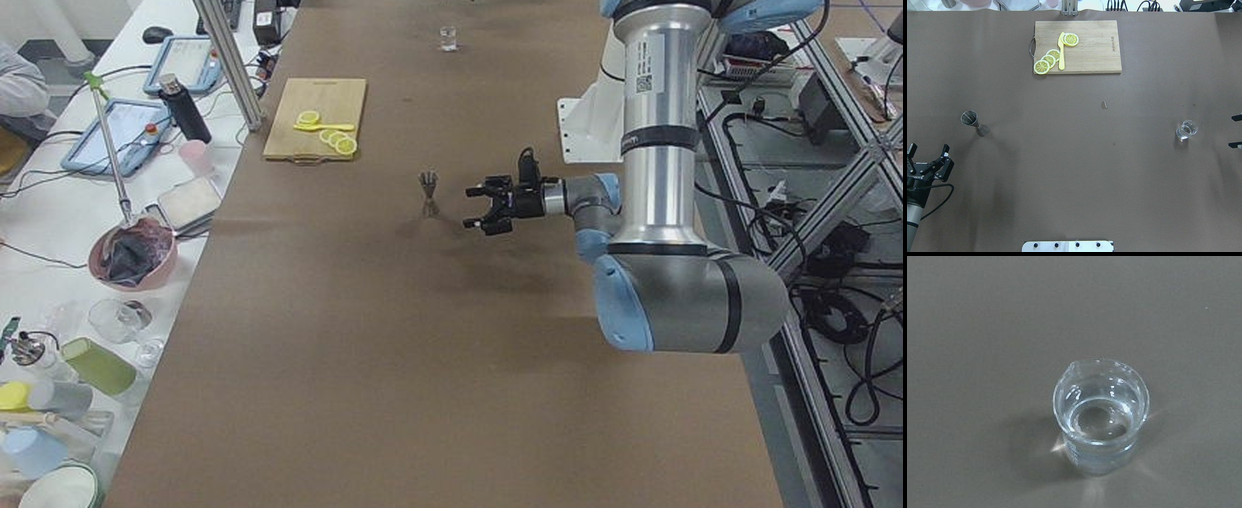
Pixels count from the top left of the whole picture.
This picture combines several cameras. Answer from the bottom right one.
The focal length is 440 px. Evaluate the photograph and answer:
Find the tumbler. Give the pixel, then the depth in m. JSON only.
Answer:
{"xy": [1101, 414], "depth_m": 0.288}

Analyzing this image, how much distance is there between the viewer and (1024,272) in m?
0.350

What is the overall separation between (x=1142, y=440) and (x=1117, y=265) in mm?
147

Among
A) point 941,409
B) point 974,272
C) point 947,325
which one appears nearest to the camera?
point 941,409

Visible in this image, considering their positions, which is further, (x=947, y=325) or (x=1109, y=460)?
(x=947, y=325)

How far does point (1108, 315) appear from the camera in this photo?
32.6 centimetres

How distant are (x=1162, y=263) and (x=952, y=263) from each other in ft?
0.554

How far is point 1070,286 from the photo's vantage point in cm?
34.0

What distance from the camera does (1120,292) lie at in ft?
1.099

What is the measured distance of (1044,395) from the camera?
11.71 inches

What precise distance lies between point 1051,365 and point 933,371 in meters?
0.083

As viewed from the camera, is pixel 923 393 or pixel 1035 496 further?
pixel 923 393

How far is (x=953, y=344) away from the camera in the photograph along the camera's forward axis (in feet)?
1.051

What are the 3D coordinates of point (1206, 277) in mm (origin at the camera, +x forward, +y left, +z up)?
(338, -101, 80)

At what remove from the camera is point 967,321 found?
1.080 feet

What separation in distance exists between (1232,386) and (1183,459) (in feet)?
0.207

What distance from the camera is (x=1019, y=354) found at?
314 mm

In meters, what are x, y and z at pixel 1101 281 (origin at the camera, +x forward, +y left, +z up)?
(0.342, -0.021, 0.078)
